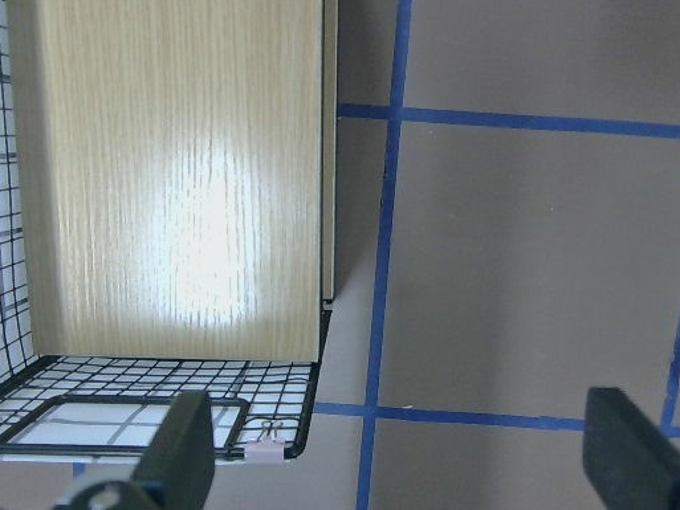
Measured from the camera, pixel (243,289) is 17.1 in away.
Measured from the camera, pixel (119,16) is 15.8 in away.
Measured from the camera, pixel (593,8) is 17.7 in away.
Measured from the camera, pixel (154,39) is 15.8 in away.
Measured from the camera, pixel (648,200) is 18.3 in away.
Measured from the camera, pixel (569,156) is 18.2 in away.
